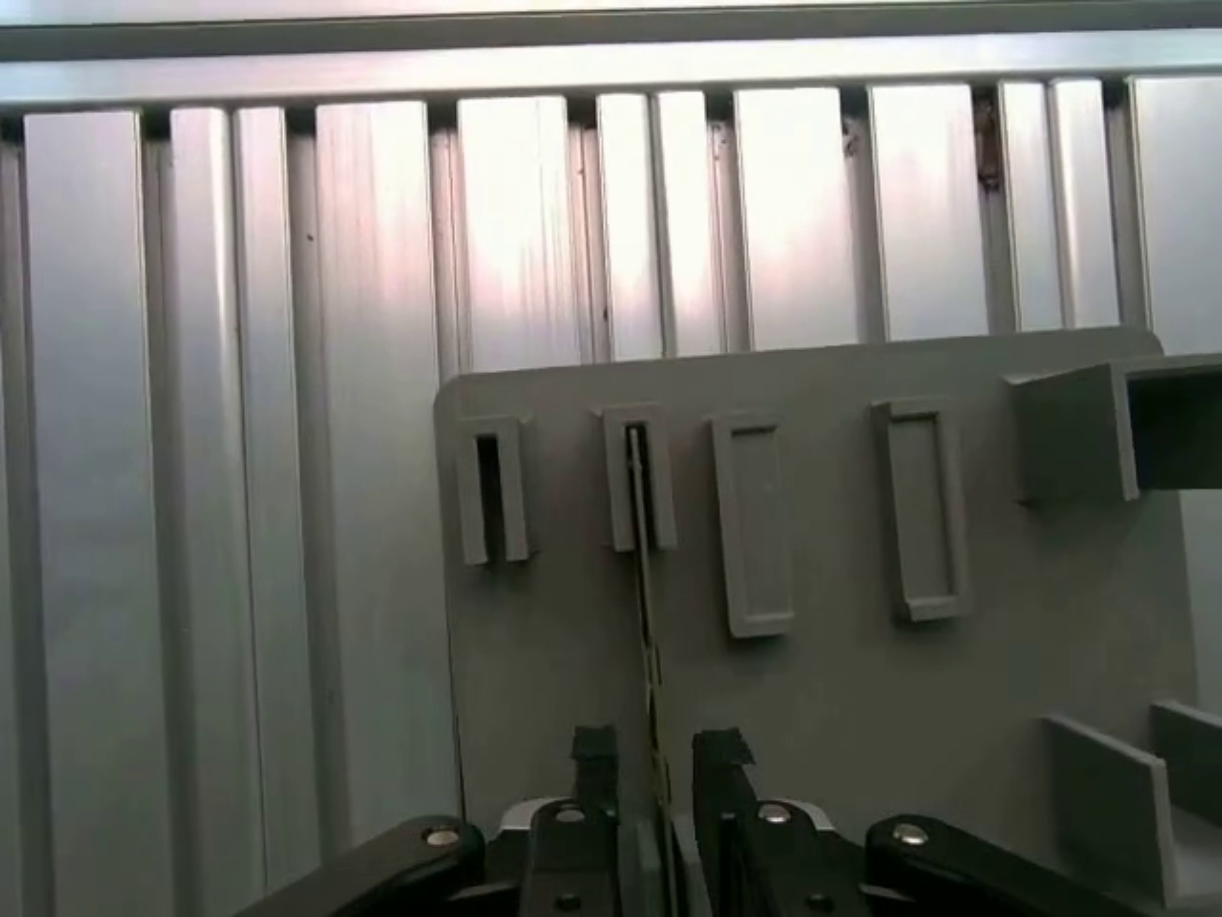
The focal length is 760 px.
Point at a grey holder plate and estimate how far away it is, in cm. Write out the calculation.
Pixel: (923, 539)
Endpoints: (449, 617), (1188, 617)
Size in pixels = 1188 - 449 = 739 px
Physical size ≈ 20.8 cm
Depth = focal length * physical size / size in pixels = 760 * 20.8 / 739 = 21.4 cm
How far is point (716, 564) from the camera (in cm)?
20.5
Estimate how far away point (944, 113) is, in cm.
22.0
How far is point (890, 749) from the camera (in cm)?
20.7
